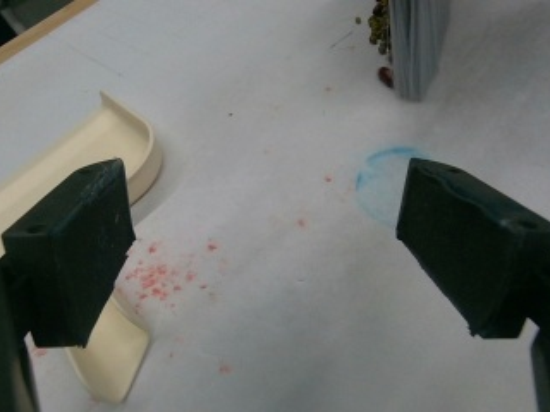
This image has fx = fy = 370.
I'd like the distance from the camera to the spot at pixel column 475, row 246.
Options: 11.2 cm | 7.7 cm

7.7 cm

From the camera, how far is the spot at pixel column 256, row 201?
Options: 19.6 cm | 13.8 cm

19.6 cm

Is the spot at pixel column 483, row 201 or is the spot at pixel column 181, row 237 the farther one from the camera?
Options: the spot at pixel column 483, row 201 | the spot at pixel column 181, row 237

the spot at pixel column 181, row 237

Estimate how far from the lens the spot at pixel column 203, row 297 is.
Options: 33.5 cm | 23.8 cm | 17.0 cm | 47.1 cm

17.0 cm

Please tell me the depth of the spot at pixel column 281, row 357 as seen from the camera.
Options: 6.9 cm | 14.9 cm

14.9 cm

From the camera, how far is the spot at pixel column 141, row 174?
Options: 93.2 cm | 9.7 cm | 43.8 cm | 20.6 cm

20.6 cm

distance from the spot at pixel column 141, row 174 to the spot at pixel column 181, row 237?
Options: 0.8 cm | 2.6 cm | 4.6 cm | 1.5 cm

4.6 cm

